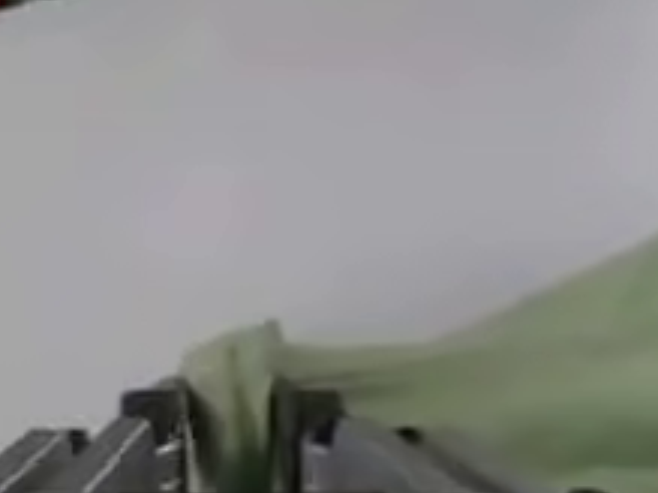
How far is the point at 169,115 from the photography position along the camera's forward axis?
1.506ft

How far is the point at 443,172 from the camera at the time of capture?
420 millimetres

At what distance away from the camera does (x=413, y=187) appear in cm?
41.0

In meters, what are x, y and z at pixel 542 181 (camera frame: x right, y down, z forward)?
(0.083, -0.027, 0.414)

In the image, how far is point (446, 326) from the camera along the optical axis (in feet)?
1.124

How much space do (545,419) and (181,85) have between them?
10.33 inches

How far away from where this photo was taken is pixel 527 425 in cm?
29.4

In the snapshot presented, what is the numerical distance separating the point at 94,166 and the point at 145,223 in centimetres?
5.1

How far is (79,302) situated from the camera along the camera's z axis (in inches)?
13.89

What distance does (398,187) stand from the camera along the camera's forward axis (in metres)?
0.410

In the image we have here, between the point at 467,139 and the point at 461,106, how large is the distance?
0.030 meters

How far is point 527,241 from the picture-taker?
1.256ft

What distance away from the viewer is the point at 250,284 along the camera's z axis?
36.3 centimetres

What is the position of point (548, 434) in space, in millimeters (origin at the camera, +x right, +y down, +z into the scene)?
(59, 52, 295)

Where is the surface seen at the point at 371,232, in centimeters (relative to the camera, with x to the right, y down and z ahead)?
(1.4, -0.6, 38.7)

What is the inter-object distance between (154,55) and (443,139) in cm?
16.4
